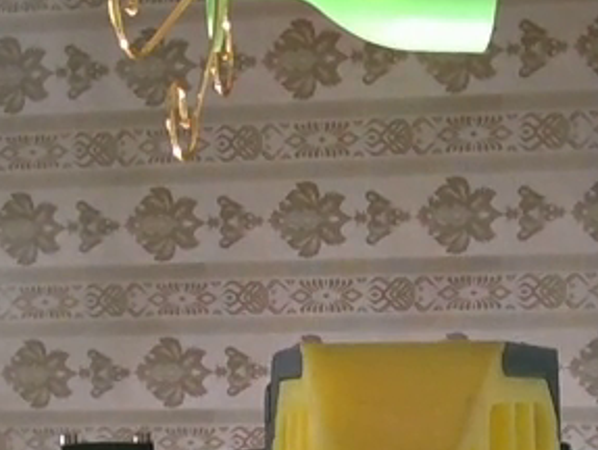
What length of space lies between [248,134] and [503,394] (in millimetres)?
641

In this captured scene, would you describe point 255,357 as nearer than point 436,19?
No

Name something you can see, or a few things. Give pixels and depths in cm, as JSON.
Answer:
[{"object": "green cup", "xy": [403, 13], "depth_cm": 49.4}]

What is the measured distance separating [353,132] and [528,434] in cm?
62.5

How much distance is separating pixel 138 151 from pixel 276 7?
0.585 feet

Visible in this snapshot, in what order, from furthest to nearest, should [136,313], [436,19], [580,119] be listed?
[136,313]
[580,119]
[436,19]

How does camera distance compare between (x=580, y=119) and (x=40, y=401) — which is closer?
(x=580, y=119)

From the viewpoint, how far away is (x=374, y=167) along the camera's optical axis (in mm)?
746

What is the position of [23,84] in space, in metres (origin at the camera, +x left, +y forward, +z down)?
(0.255, 0.771, -0.128)

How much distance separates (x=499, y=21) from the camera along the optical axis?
2.391ft

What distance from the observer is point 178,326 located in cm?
77.0

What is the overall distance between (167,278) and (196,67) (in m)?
0.194

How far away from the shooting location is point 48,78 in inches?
30.25

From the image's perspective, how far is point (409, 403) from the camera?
0.404 feet

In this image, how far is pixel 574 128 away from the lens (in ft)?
2.385

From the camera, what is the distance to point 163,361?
773mm

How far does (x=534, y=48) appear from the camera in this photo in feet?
2.386

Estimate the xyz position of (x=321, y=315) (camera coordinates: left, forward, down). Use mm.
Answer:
(-21, 757, 85)
